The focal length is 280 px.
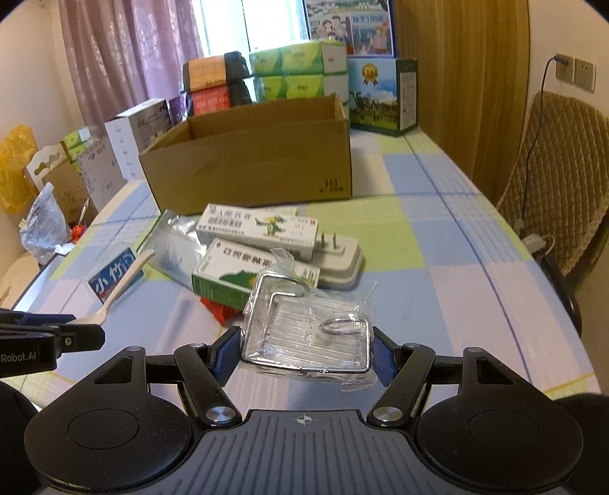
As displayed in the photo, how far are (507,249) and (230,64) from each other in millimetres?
715

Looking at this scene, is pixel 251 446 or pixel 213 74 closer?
pixel 251 446

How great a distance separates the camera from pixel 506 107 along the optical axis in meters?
0.68

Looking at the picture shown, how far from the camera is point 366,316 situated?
140 millimetres

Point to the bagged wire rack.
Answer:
[308, 331]

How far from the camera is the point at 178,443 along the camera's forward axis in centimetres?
4.4

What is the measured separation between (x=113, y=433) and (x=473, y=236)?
41.5cm

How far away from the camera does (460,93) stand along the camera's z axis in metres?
0.68

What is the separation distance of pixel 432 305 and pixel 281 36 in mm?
1887

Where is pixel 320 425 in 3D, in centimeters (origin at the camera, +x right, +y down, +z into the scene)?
(0.4, 3.5, 5.4)

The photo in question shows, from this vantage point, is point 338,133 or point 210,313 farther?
point 338,133

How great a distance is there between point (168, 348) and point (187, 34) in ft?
5.48

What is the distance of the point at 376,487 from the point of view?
1.43 inches

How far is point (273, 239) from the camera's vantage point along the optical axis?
0.923 feet

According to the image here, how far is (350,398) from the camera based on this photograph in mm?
212

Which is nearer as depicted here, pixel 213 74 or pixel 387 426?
pixel 387 426

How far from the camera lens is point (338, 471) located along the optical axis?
41mm

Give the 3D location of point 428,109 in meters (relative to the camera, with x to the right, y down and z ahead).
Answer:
(0.387, -0.472, 0.729)
